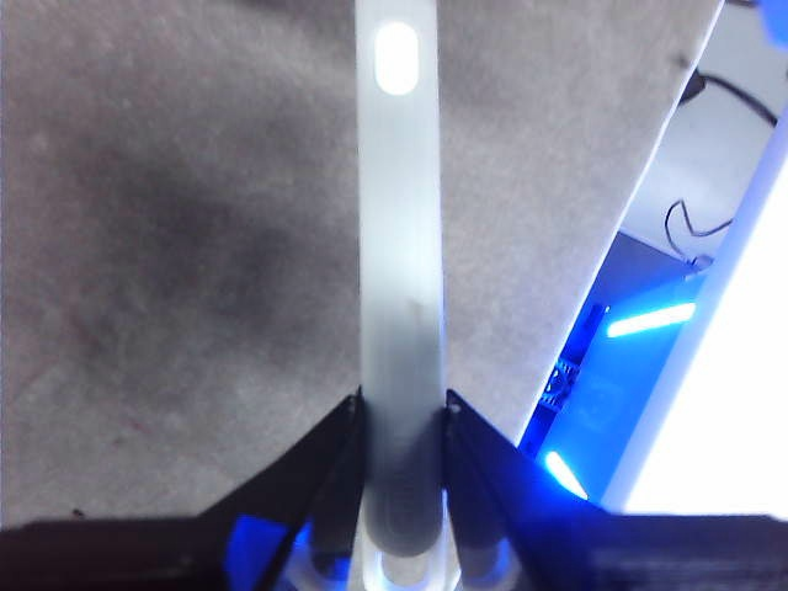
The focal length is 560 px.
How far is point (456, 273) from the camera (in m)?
0.237
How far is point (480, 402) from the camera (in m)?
0.235
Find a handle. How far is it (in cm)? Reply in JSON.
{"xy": [397, 246], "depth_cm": 11.4}
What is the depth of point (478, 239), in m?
0.238
